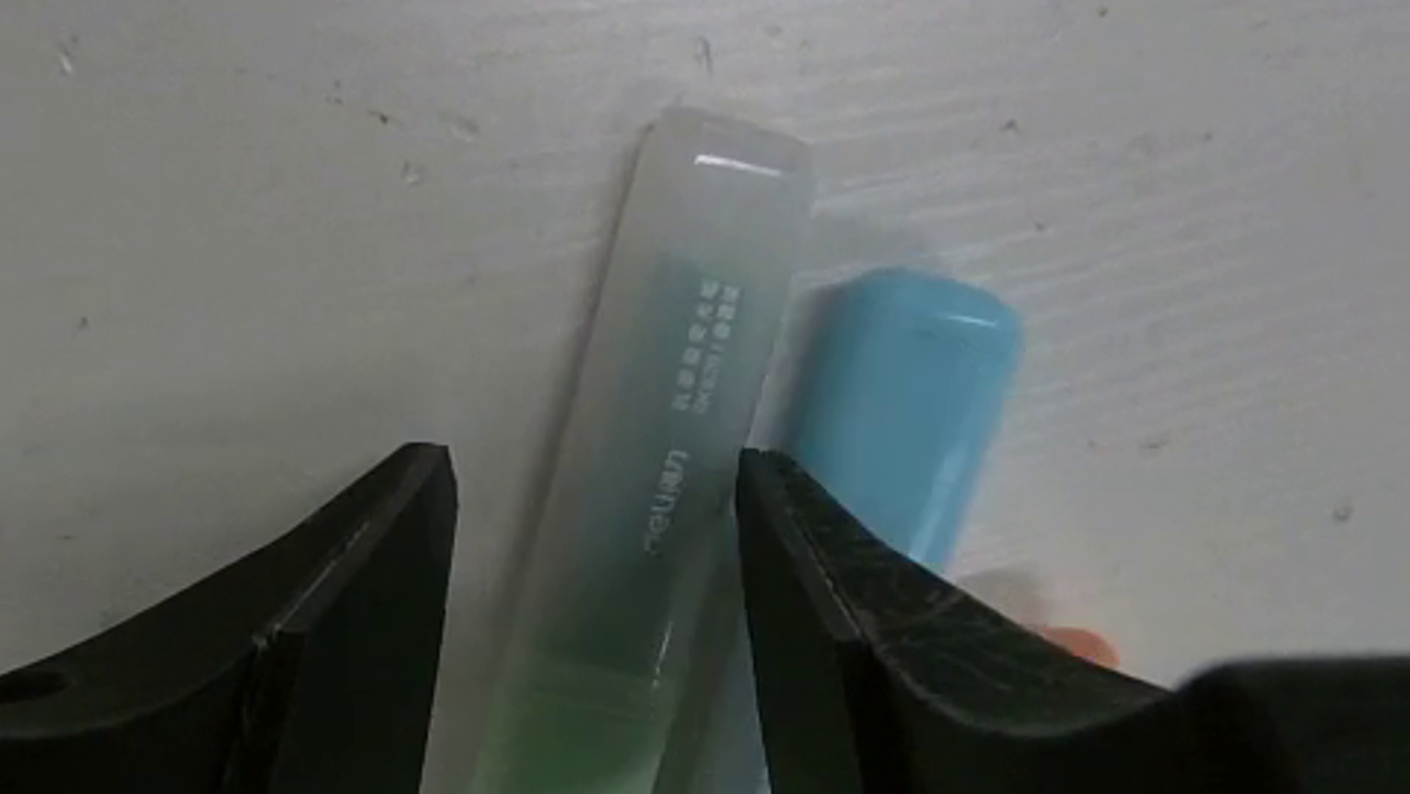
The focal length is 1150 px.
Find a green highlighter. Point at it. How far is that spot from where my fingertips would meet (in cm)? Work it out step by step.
Where the fingertips would meet: pixel (590, 469), depth ≈ 14.9 cm
Green highlighter: pixel (637, 511), depth ≈ 15.6 cm
Ahead = object depth − fingertip depth = 15.6 − 14.9 = 0.7 cm
Right of the fingertips ≈ 0.6 cm
Down from the fingertips ≈ 0.6 cm
Total distance = √(ahead² + right² + down²) = √(0.7² + 0.6² + 0.6²) = 1.1 cm
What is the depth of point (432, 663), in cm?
13.7
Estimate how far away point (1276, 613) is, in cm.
17.9
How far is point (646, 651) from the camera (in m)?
0.157
